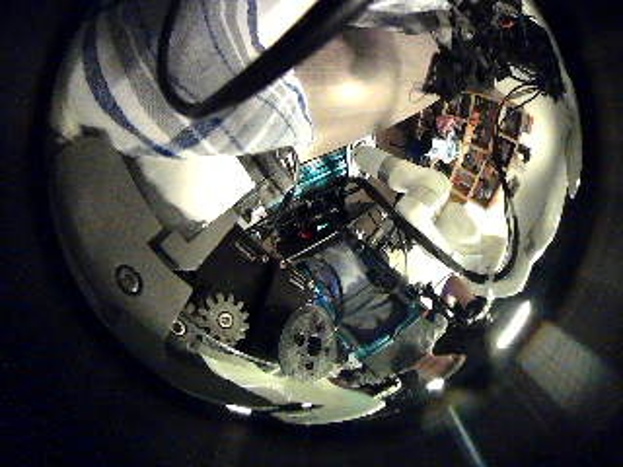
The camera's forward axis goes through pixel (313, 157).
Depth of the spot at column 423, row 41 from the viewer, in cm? Roughly 36.5 centimeters
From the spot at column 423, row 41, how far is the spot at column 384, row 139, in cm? Roughly 150.6 centimeters
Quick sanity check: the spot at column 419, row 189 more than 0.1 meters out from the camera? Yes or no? Yes
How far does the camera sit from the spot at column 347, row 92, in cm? Roughly 31.0 centimeters
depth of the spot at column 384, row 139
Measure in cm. Roughly 177.3 centimeters
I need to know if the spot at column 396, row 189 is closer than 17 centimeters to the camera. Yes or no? No
